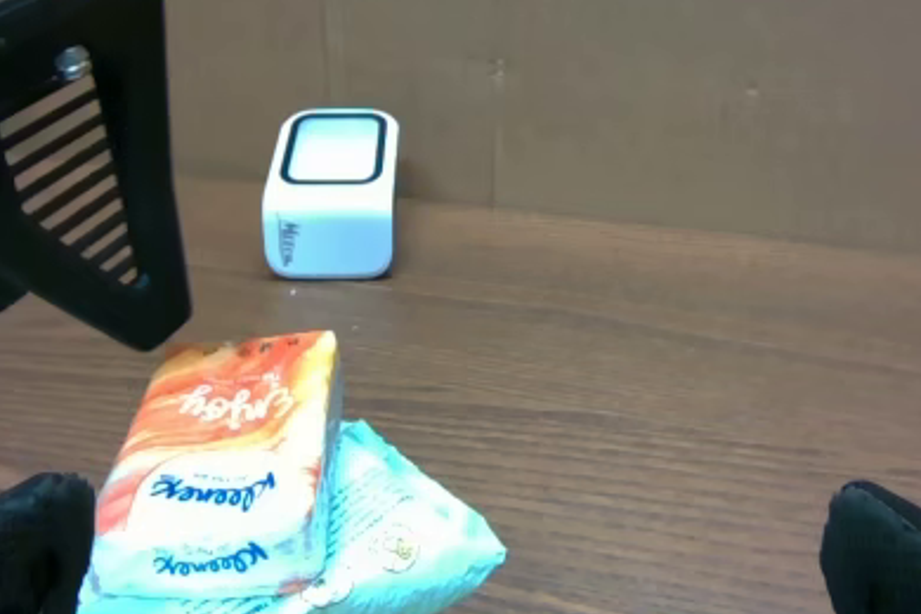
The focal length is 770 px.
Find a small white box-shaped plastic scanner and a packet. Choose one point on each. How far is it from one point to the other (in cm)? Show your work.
Small white box-shaped plastic scanner: at (329, 192), depth: about 52.2 cm
Packet: at (213, 506), depth: about 17.4 cm
Offset across the image: about 9.7 cm
Depth offset = 52.2 - 17.4 = 34.8 cm
Straight-line distance = sqrt(offset across the image^2 + depth offset^2) = sqrt(9.7^2 + 34.8^2) = 36.1 cm
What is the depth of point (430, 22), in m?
0.613
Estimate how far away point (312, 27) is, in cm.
64.5
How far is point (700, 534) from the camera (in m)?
0.328
